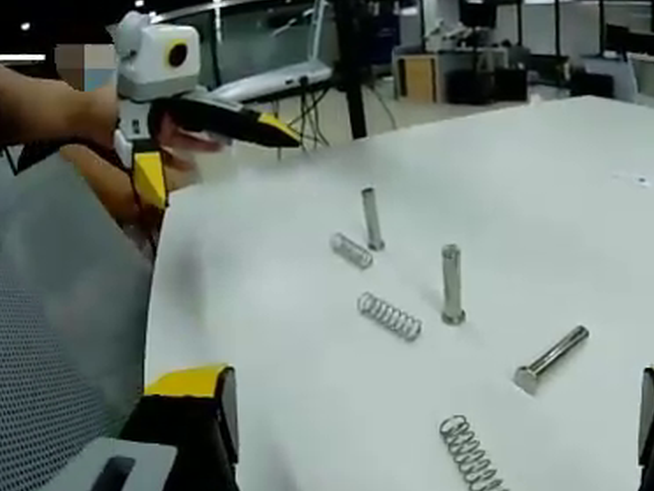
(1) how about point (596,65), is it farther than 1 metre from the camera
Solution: Yes.
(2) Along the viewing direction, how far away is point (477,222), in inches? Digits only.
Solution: 14.1
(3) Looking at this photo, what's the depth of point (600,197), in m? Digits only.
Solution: 0.345
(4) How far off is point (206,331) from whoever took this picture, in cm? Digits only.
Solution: 29.0
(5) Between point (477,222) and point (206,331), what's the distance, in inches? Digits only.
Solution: 11.0
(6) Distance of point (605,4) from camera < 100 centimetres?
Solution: No.
